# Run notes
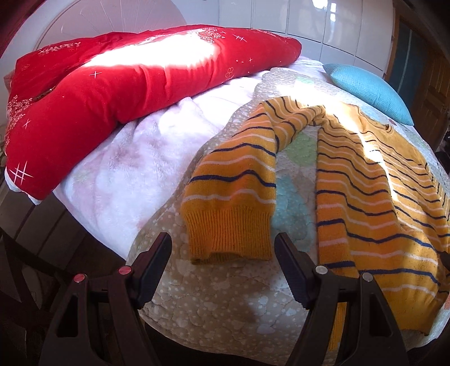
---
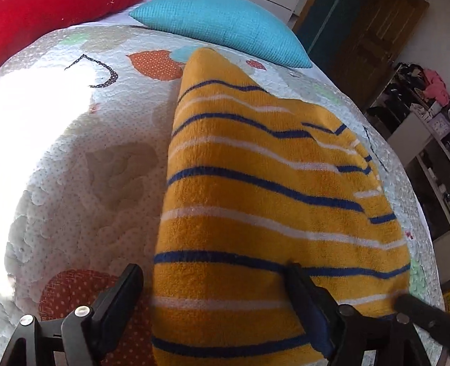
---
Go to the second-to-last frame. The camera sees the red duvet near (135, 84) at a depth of 21.4 centimetres.
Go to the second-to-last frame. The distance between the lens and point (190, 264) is 13.6 centimetres.
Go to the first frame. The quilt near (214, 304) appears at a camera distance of 12.5 centimetres.
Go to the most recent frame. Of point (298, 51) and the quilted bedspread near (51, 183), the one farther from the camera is point (298, 51).
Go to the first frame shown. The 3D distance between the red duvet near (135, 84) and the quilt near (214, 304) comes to 30.9 centimetres.
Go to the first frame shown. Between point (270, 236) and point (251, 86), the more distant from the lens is point (251, 86).
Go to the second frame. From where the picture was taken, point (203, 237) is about 9.0 centimetres away.
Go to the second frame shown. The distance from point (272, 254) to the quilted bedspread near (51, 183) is 16.6 centimetres.
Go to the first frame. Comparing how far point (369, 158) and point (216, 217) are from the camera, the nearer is point (216, 217).
